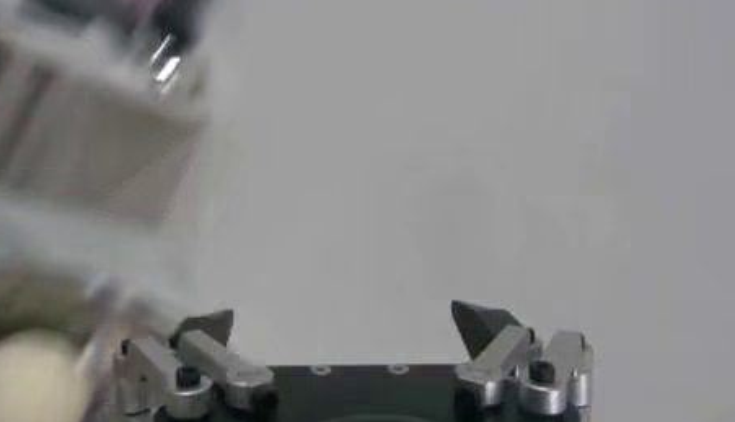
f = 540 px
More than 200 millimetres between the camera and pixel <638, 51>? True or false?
true
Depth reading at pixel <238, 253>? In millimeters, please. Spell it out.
seven hundred fifty-four millimetres
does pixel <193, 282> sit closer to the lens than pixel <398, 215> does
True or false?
false
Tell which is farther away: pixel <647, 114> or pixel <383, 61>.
pixel <383, 61>
